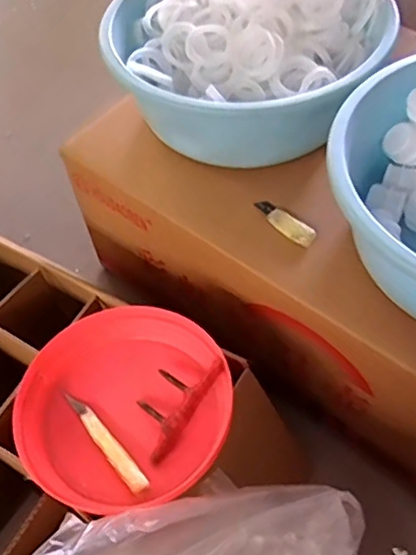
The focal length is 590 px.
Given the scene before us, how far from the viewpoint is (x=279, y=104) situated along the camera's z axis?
25.88 inches

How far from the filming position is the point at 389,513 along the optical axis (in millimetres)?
782

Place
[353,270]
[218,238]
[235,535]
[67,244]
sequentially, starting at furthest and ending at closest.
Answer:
1. [67,244]
2. [218,238]
3. [353,270]
4. [235,535]

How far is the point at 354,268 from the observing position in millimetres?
653

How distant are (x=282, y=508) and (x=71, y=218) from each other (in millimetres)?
726

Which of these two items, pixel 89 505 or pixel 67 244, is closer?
pixel 89 505

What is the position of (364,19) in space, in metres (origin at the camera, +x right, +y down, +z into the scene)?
(0.207, -0.342, 0.786)

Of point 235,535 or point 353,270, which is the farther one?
point 353,270

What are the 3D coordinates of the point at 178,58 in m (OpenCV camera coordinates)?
(-0.039, -0.284, 0.766)

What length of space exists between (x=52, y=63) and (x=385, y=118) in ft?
3.318

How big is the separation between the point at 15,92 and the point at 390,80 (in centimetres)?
99.7

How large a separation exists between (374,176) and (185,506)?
42.5cm

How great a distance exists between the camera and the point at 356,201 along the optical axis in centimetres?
55.1

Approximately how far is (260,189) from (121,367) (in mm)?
284

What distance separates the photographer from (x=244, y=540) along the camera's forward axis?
0.528m

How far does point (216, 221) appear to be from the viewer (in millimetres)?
736

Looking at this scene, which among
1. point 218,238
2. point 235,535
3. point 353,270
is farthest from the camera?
point 218,238

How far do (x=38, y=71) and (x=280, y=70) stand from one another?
0.880 m

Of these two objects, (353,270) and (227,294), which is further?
(227,294)

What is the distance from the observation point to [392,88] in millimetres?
675

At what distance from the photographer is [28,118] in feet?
4.324

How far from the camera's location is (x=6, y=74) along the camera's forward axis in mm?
1439

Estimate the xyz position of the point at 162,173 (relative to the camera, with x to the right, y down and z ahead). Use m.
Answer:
(-0.060, -0.137, 0.776)
